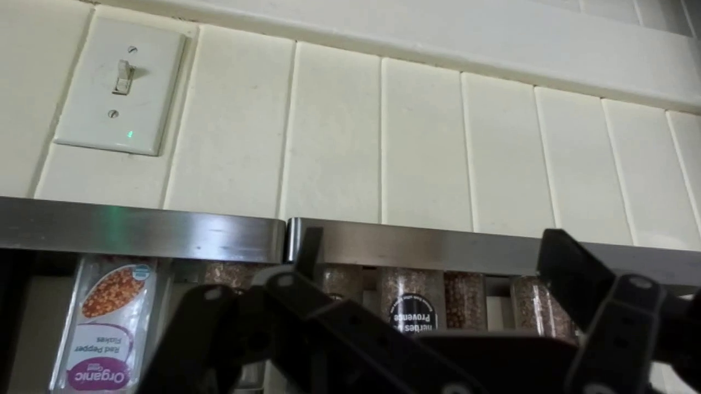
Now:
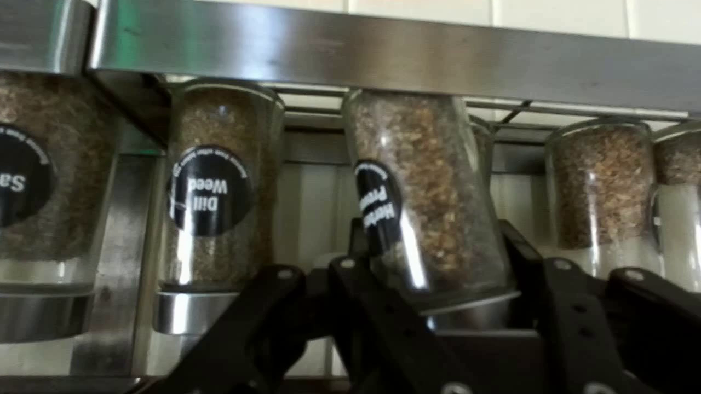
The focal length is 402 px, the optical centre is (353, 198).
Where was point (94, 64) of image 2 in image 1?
[290, 258]
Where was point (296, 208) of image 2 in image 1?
hidden
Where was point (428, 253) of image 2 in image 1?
hidden
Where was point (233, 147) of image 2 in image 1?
[343, 294]
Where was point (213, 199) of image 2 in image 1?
hidden
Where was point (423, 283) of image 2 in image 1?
hidden
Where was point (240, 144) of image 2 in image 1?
[346, 292]
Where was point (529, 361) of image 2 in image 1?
on the gripper
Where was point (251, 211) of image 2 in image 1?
hidden
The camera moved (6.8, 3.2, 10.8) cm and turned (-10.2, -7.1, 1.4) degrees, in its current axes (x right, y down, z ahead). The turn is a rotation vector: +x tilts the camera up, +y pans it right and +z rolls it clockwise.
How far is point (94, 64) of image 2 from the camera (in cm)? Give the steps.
Same point in image 1: (290, 258)
Lens distortion: small
Without the rotation = (290, 258) rotated by (10.2, 7.1, -1.4) degrees = (341, 187)
Parallax in x = 341 - 94 = 247 px
Pixels from centre = 341 - 353 = -12 px
Depth = (focal length × move right - pixels from centre × move ahead) / parallax = (402 × 6.8 - (-12) × 10.8) / 247 = (2733.6 - (-129.6)) / 247 = 2863.2 / 247 = 11.6 cm
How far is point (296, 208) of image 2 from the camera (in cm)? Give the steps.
Same point in image 1: hidden, so can't triangulate
Depth by eye ≈ 20.1 cm
